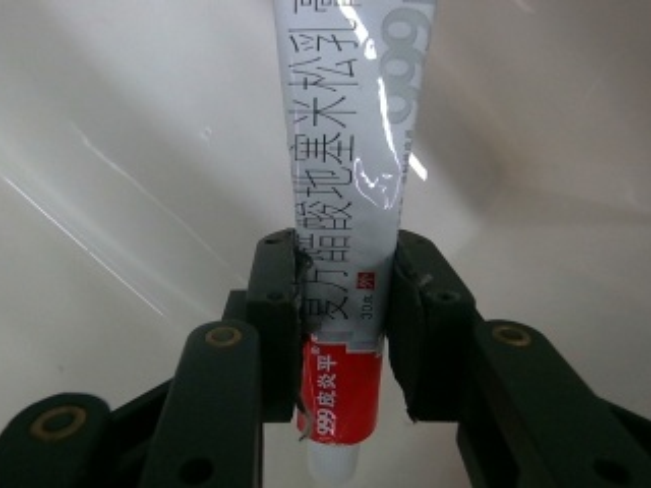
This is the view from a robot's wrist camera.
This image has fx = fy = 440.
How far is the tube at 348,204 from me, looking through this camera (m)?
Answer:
Around 0.085m.
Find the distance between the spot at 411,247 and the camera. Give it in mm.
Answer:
I'd estimate 95mm.
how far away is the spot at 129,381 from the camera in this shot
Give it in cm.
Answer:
It's roughly 18.6cm from the lens.
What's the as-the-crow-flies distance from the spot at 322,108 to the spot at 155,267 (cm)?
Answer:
Around 14.2cm, point to point.
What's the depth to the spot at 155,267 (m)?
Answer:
Depth: 0.193m.
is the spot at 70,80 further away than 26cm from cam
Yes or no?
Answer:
No
